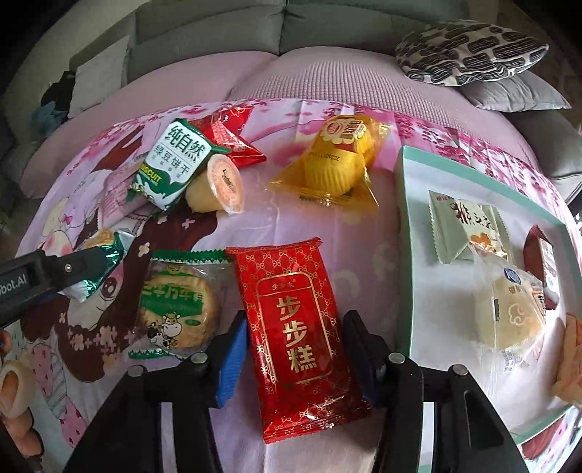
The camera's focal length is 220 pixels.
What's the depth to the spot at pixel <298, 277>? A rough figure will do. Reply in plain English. Estimated at 12 centimeters.
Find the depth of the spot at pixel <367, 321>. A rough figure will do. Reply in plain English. It's about 12 centimeters away.
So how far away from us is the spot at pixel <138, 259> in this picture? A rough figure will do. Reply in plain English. 15 centimeters or so.
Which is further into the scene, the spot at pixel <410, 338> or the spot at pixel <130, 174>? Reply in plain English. That would be the spot at pixel <130, 174>.
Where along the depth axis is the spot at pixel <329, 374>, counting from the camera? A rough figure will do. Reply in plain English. Depth: 10 centimeters.
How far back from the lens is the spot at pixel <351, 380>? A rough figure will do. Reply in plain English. I'd say 10 centimeters.
